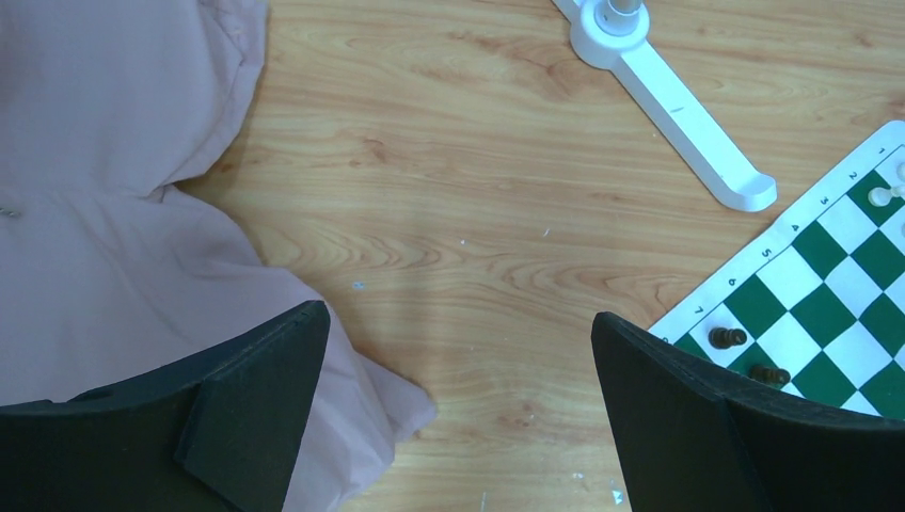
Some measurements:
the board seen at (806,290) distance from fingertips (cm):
34
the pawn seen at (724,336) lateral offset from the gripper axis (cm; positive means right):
19
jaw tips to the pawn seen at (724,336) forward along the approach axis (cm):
9
